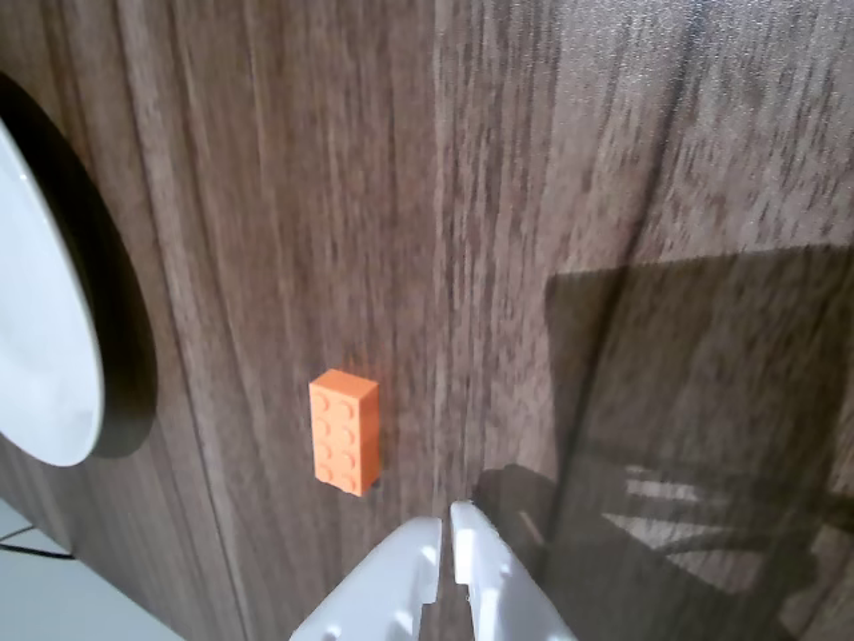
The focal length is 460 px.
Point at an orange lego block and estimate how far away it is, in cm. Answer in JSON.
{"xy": [344, 399], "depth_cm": 12.4}
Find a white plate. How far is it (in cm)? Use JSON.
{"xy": [51, 374], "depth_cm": 20.5}
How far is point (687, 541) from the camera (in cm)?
10.1
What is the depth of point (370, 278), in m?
0.12
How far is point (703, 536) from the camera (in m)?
0.10
